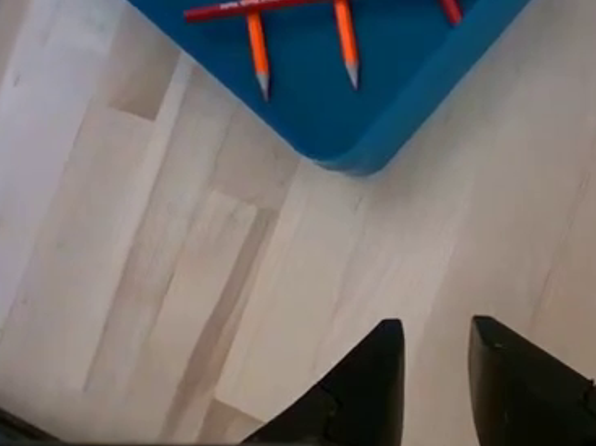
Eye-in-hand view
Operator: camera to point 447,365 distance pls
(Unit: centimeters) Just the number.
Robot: 25.0
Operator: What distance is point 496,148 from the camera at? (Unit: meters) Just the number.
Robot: 0.257
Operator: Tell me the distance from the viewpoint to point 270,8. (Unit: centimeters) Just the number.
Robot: 30.4
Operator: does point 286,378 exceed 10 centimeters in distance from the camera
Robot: yes
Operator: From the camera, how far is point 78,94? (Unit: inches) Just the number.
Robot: 13.7
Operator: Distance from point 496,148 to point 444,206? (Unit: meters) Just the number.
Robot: 0.039
